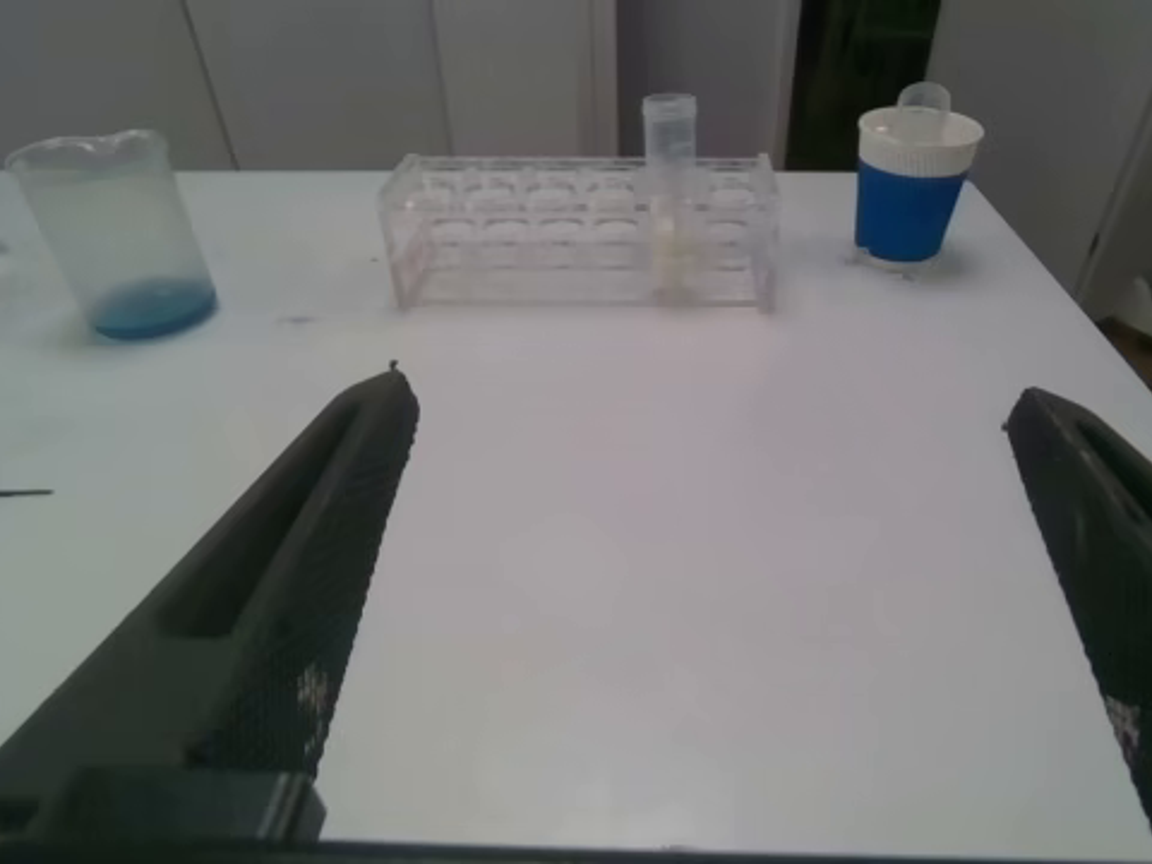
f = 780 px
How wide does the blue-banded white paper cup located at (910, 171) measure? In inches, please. 2.5 inches.
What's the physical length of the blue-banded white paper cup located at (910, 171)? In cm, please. 9.5 centimetres.
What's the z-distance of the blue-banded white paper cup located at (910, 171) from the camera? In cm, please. 48.6 centimetres.
